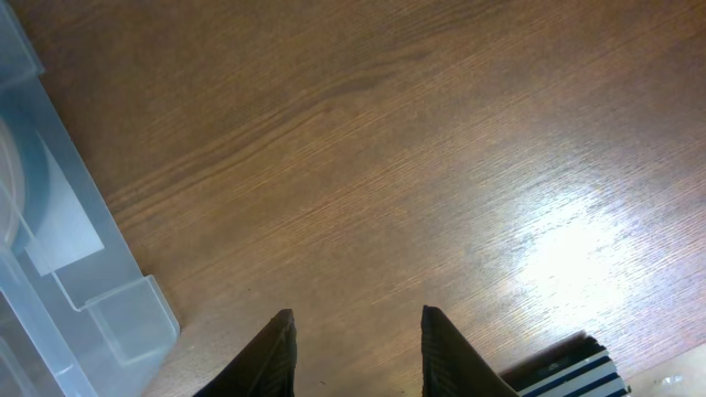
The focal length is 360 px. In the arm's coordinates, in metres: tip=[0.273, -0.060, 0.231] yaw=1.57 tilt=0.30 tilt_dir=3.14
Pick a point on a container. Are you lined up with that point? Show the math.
Container: pixel (89, 326)
Spot straight below the gripper: (351, 201)
Offset right in the picture ≈ -0.259 m
Offset up in the picture ≈ -0.127 m
Picture right, in the arm's axes = (cos(yaw), sin(yaw)) = (cos(1.57), sin(1.57)) = (0.001, 1.000)
Picture up, in the arm's axes = (-sin(yaw), cos(yaw)) = (-1.000, 0.001)
Move = offset right × picture right + offset up × picture up = -0.259 × (0.001, 1.000) + (-0.127) × (-1.000, 0.001) = (0.127, -0.259) m
Goal = tip + move = (0.273, -0.060) + (0.127, -0.259) = (0.400, -0.319) m
Length of the move = √(0.127² + (-0.259)²) = 0.288 m
Lined up (within 0.02 m)? 0.288 ≥ 0.02, so no
